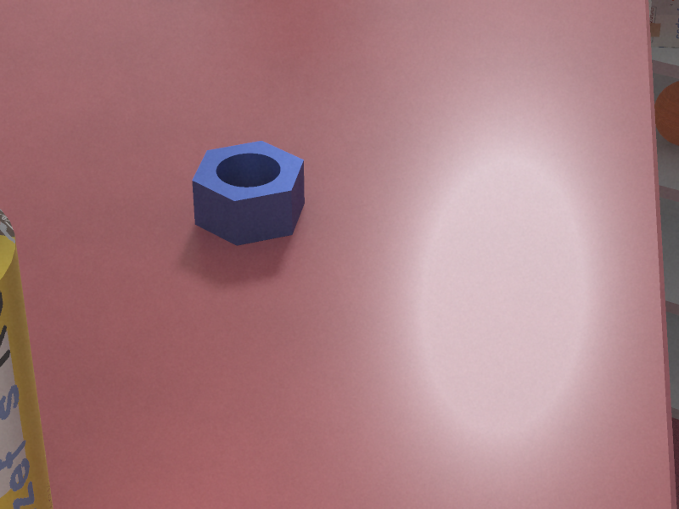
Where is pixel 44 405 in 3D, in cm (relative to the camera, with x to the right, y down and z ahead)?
(-9.8, 5.0, 55.2)

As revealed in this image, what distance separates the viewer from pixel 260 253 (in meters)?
0.625

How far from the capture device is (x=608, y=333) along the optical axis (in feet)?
1.914

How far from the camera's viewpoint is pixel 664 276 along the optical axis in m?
1.889

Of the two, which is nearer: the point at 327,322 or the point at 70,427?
the point at 70,427

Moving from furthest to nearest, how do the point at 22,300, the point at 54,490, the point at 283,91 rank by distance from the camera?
1. the point at 283,91
2. the point at 54,490
3. the point at 22,300

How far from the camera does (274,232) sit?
63.1cm

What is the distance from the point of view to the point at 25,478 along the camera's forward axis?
1.402 feet

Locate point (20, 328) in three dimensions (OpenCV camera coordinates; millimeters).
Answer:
(-79, 18, 411)

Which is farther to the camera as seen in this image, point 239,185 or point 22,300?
point 239,185

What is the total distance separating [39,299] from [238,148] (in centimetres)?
10.1

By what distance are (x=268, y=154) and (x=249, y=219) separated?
33mm

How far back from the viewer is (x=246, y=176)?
0.651m

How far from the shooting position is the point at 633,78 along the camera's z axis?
2.412 ft

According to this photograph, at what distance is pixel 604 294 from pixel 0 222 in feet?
0.870

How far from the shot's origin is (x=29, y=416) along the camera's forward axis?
423 millimetres

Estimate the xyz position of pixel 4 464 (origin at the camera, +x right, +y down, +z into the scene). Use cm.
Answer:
(-8.4, 5.2, 41.6)

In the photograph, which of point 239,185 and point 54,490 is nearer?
point 54,490

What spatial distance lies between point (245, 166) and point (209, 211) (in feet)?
0.093

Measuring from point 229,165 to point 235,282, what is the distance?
0.057m

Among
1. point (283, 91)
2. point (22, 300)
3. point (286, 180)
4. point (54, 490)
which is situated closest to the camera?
point (22, 300)

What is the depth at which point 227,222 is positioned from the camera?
626mm

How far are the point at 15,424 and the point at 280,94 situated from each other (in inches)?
13.12
